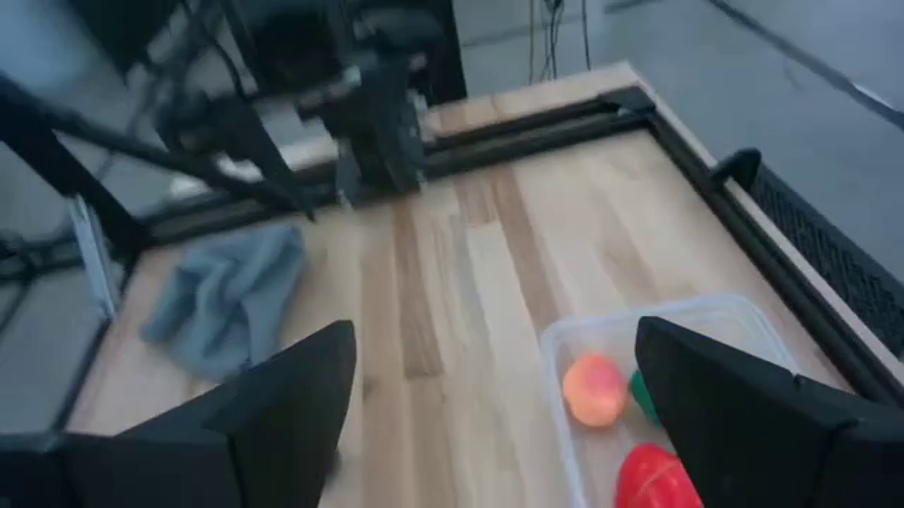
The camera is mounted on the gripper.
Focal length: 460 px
How far should the fingers shift up or down, in the wrist frame, to be in line with the tupperware located at column 599, row 449? Roughly is fine. Roughly 216 mm down.
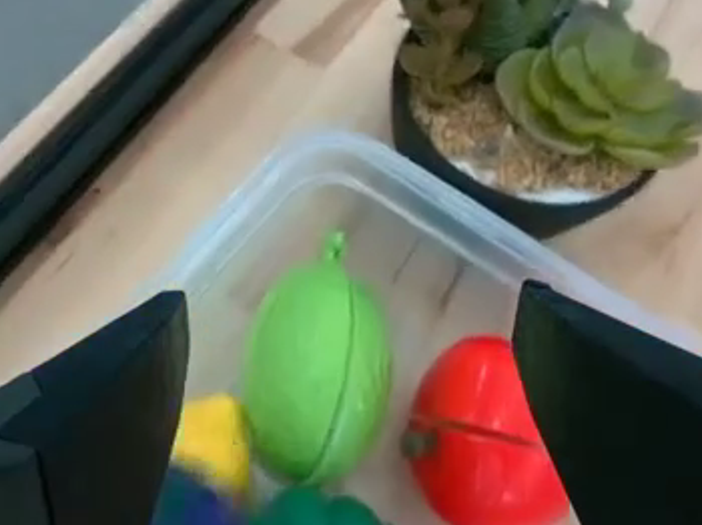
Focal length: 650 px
How far should the fingers shift up or down, in the wrist frame, to be in line with the green fruit located at column 317, row 367? Roughly is fine. Roughly 56 mm down.
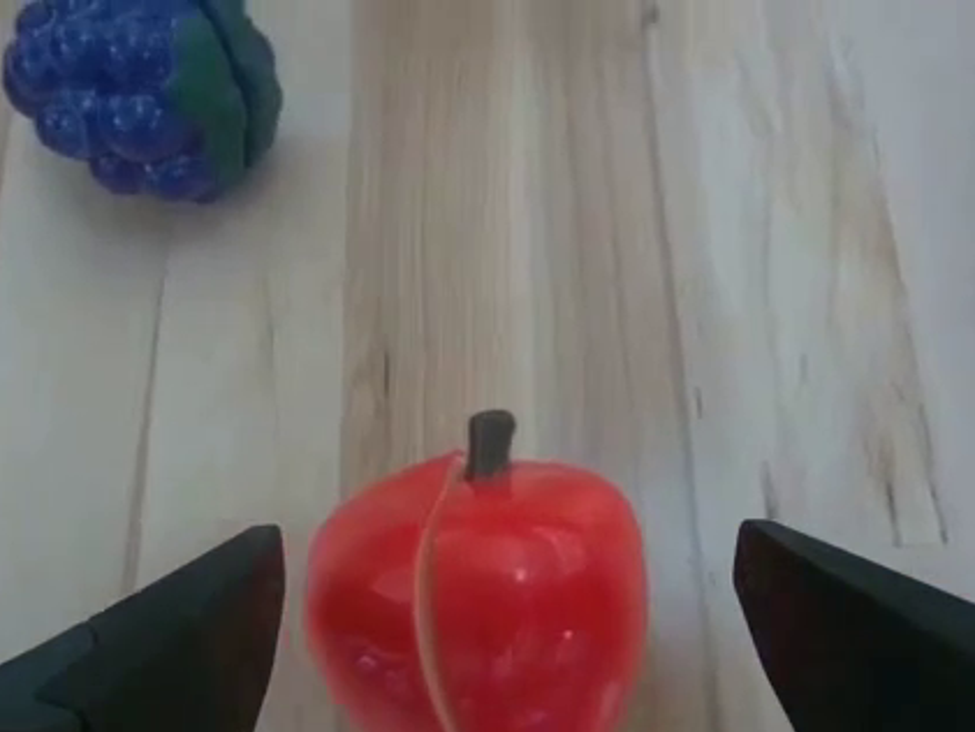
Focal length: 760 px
How far should the fingers shift up or down, in the wrist frame, to be in line with the red apple located at column 478, row 594? Roughly is fine. Roughly 6 mm down.
